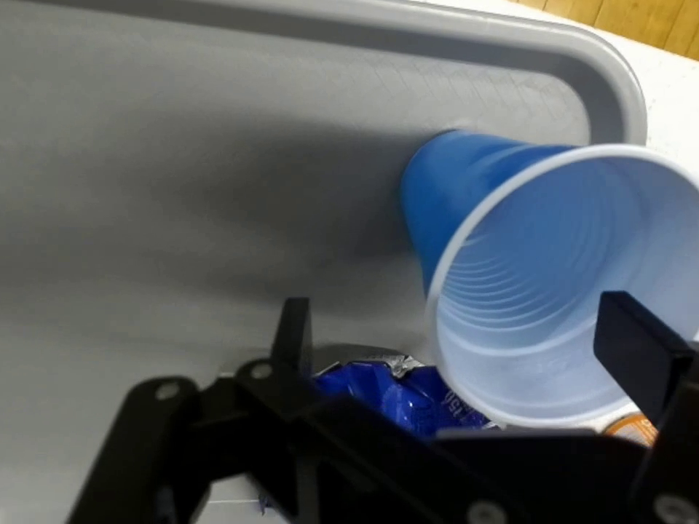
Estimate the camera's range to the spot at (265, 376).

11.0 centimeters

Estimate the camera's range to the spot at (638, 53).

25.2 centimeters

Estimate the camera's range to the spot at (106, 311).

26.5 centimeters

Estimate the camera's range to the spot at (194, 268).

26.2 centimeters

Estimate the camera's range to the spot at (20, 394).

27.7 centimeters

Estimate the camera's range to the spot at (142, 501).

7.9 centimeters

